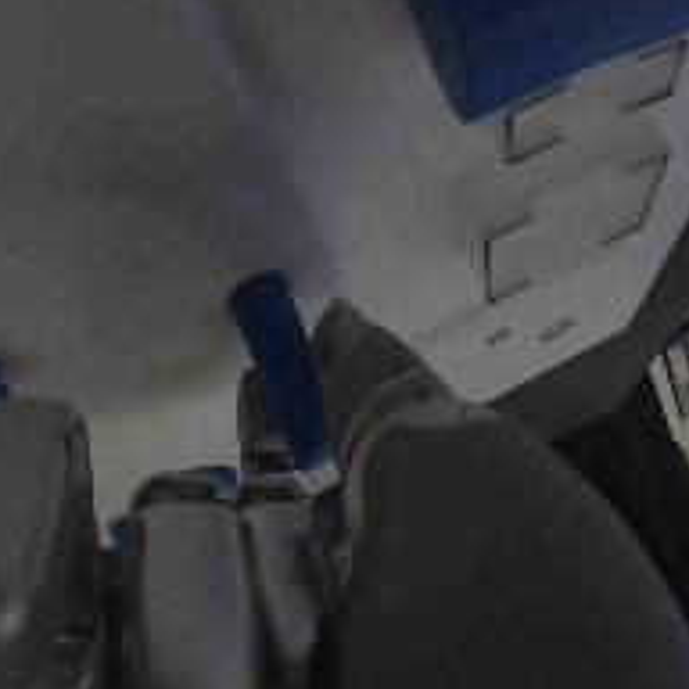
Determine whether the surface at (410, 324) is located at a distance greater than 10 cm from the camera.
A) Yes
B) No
A
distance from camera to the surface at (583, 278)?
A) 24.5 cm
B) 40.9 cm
A
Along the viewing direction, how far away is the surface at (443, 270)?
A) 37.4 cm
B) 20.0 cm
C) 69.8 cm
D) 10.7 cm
B
